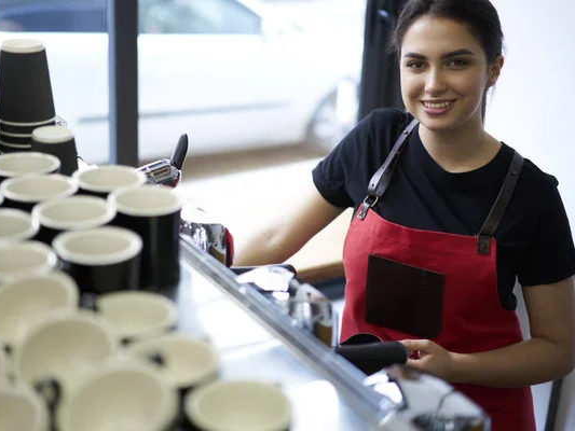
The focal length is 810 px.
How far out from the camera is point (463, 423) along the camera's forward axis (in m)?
0.87

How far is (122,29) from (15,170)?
1145mm

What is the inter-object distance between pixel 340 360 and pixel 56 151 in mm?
527

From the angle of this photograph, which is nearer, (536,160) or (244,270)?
(244,270)

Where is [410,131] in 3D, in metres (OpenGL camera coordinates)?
(0.28, 0.19, -1.83)

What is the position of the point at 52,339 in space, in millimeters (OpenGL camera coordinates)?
(-235, -125, -807)

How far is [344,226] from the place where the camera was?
3.17 m

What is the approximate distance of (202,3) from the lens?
3457 millimetres

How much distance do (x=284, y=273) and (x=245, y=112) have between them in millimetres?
2639

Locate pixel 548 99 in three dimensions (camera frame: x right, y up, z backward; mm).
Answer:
(662, 294, -2063)

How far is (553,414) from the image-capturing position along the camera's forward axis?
86.3 inches

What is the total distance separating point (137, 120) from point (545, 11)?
1.14 metres

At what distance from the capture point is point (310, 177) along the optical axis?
1978 mm

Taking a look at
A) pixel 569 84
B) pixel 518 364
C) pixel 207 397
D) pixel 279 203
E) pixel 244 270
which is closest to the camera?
pixel 207 397

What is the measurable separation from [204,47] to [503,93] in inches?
66.7

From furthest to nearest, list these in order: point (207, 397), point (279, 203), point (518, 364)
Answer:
point (279, 203), point (518, 364), point (207, 397)

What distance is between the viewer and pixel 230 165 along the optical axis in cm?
370

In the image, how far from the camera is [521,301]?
203 cm

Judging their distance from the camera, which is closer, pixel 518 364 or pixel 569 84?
pixel 518 364

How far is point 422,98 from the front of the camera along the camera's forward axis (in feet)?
5.58

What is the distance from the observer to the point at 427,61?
169cm

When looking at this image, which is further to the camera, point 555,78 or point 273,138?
point 273,138

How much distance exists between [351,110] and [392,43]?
182 centimetres
